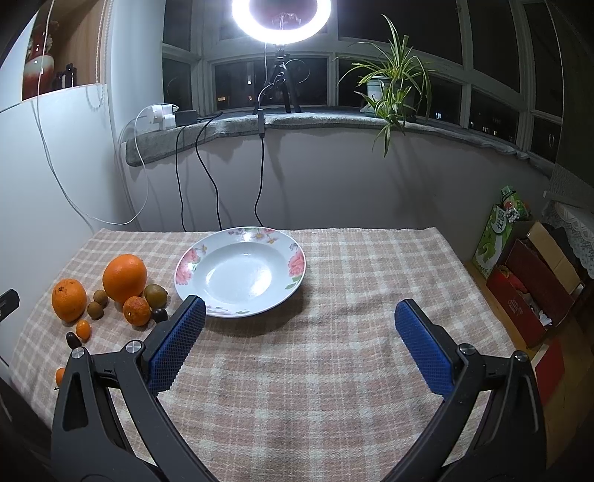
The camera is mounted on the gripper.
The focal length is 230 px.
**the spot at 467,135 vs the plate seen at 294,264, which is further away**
The spot at 467,135.

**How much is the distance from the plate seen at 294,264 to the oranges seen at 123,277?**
Roughly 23.9 centimeters.

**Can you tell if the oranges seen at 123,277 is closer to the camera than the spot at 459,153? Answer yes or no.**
Yes.

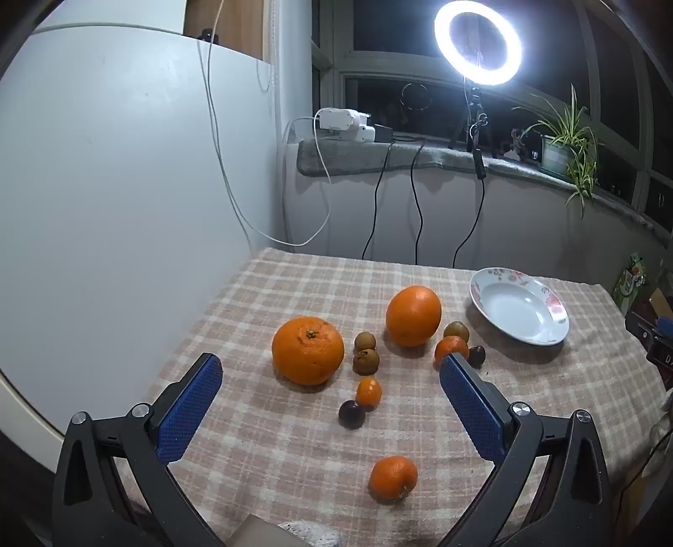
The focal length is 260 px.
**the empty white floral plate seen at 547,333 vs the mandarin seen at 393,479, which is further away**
The empty white floral plate.

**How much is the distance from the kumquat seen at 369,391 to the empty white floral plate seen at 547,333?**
Roughly 27.4 centimeters.

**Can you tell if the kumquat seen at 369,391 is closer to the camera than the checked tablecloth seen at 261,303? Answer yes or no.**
Yes.

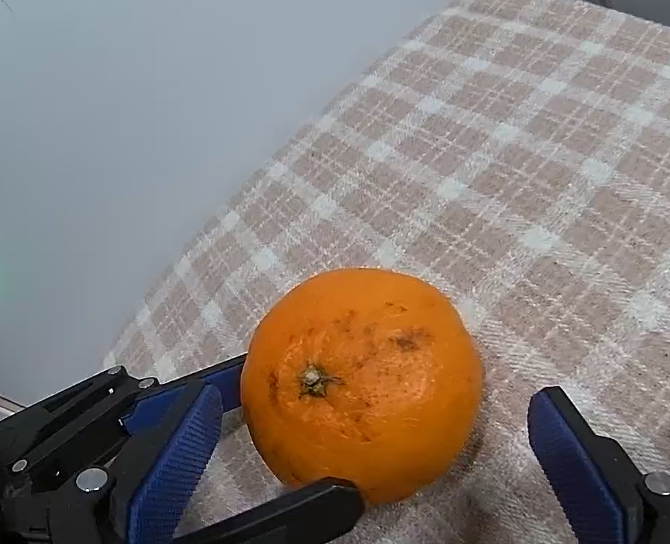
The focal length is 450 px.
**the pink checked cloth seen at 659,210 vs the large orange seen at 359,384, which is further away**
The pink checked cloth.

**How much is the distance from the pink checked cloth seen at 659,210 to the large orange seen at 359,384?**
Roughly 12.4 centimeters.

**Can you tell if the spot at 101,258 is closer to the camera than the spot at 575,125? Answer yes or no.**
No.

